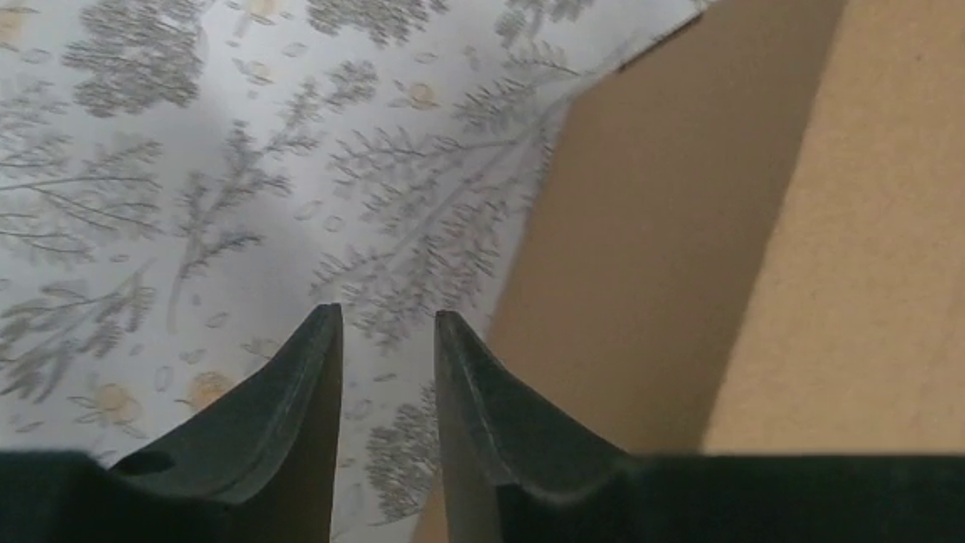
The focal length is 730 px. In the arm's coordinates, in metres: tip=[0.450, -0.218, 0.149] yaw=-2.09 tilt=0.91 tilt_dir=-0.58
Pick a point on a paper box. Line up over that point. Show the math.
Paper box: at (811, 279)
Going straight down, the gripper lands at: (367, 290)
Gap right in the picture ~ 0.063 m
Gap up in the picture ~ 0.009 m
Picture right, in the arm's axes = (cos(yaw), sin(yaw)) = (cos(-2.09), sin(-2.09)) = (-0.496, -0.868)
Picture up, in the arm's axes = (-sin(yaw), cos(yaw)) = (0.868, -0.496)
Move = gap right * picture right + gap up * picture up = 0.063 * (-0.496, -0.868) + 0.009 * (0.868, -0.496) = (-0.023, -0.059) m
Target = tip + move = (0.450, -0.218) + (-0.023, -0.059) = (0.427, -0.277) m
Distance to move = sqrt((-0.023)**2 + (-0.059)**2) = 0.063 m
Lined up before moving (within 0.02 m)? 0.063 >= 0.02, so no
